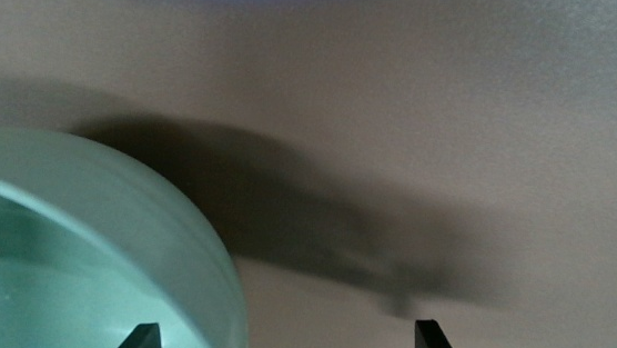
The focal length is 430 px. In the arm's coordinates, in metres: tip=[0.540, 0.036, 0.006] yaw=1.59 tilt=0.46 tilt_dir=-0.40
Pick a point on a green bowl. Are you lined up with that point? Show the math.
Green bowl: pixel (97, 281)
Spot straight below the gripper: (297, 301)
Offset right in the image ~ -0.086 m
Offset up in the image ~ 0.002 m
Image right, in the arm's axes = (cos(yaw), sin(yaw)) = (cos(1.59), sin(1.59)) = (-0.019, 1.000)
Image up, in the arm's axes = (-sin(yaw), cos(yaw)) = (-1.000, -0.019)
Move = offset right * image right + offset up * image up = -0.086 * (-0.019, 1.000) + 0.002 * (-1.000, -0.019) = (0.000, -0.086) m
New position = tip + move = (0.540, 0.036) + (0.000, -0.086) = (0.540, -0.050) m
Distance to move = sqrt(0.000**2 + (-0.086)**2) = 0.086 m
Lined up (within 0.02 m)? 0.086 >= 0.02, so no
